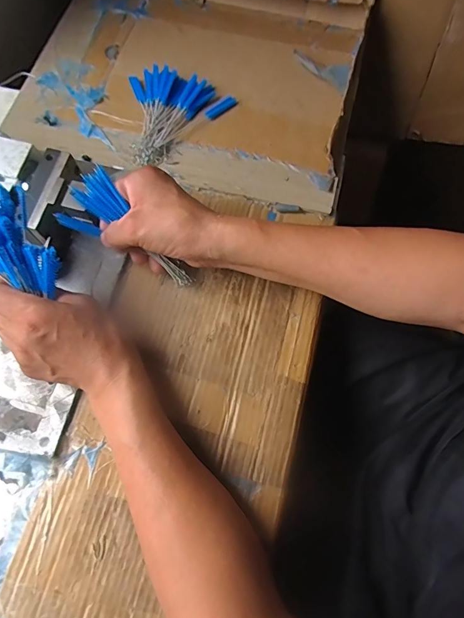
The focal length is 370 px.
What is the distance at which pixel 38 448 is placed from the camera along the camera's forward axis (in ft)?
1.116

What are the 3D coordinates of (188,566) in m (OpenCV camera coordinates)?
(-0.031, 0.185, 0.255)

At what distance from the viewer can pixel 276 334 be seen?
1.253 feet

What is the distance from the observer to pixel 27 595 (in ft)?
0.999

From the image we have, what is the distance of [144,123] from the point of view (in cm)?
46.3

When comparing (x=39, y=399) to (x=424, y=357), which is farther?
(x=424, y=357)

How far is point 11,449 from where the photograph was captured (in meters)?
0.343

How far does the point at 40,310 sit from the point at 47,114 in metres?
0.305

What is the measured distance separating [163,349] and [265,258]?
5.45 inches

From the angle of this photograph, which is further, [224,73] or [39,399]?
[224,73]

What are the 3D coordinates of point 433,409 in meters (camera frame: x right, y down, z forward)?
(0.246, 0.124, 0.438)

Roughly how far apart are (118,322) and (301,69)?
1.285 feet

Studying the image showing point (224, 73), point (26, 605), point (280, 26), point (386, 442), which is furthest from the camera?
point (280, 26)

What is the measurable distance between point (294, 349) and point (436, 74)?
491 millimetres

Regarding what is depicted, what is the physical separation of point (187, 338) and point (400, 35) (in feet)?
1.756

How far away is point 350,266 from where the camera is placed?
316 millimetres

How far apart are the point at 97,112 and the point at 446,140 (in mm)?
539

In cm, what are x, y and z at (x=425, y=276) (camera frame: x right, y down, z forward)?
(16.0, -2.6, 30.3)

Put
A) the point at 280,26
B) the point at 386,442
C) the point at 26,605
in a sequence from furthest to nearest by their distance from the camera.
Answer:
the point at 280,26 > the point at 386,442 > the point at 26,605

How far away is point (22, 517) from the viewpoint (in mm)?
328

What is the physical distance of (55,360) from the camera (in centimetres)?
30.9

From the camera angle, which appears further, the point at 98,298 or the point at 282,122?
the point at 282,122

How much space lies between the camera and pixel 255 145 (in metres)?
0.459
